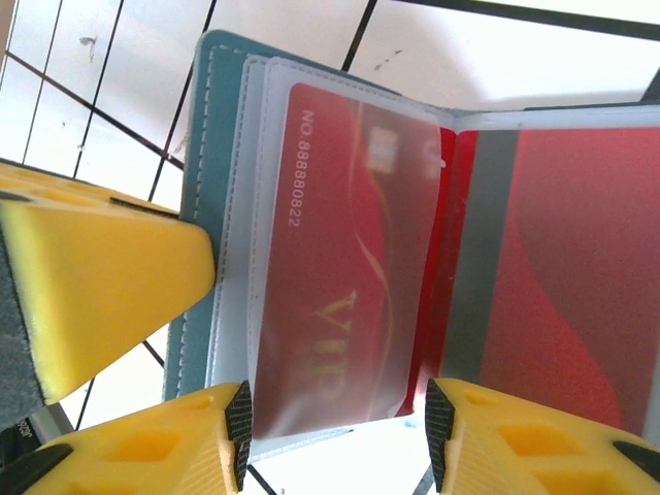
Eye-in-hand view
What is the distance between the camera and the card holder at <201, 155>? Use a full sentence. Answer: The range from the camera to the card holder at <201, 155> is 8.9cm.
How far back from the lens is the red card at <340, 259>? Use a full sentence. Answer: The estimated depth of the red card at <340, 259> from the camera is 10.4cm.
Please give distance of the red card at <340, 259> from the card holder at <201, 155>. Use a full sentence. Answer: Taking depth into account, the red card at <340, 259> and the card holder at <201, 155> are 4.1cm apart.
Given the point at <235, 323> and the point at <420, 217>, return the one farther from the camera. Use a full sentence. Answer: When the point at <235, 323> and the point at <420, 217> are compared by camera distance, the farther is the point at <420, 217>.
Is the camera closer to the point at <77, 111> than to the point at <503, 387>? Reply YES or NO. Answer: NO
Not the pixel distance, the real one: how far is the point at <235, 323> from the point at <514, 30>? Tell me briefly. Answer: The point at <235, 323> and the point at <514, 30> are 11.9cm apart.
